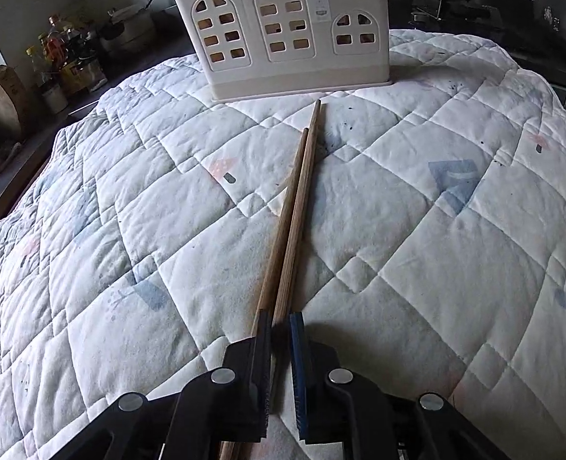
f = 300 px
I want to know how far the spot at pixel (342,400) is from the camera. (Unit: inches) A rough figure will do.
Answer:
Maybe 3 in.
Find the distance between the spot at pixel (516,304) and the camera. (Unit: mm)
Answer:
Maybe 110 mm.
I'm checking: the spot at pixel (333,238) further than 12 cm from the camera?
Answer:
yes
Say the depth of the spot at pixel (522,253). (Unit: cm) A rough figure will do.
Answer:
Around 12 cm.
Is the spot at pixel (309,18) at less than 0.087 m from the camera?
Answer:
no
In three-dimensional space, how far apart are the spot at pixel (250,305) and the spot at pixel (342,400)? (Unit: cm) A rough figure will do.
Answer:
Roughly 8 cm.
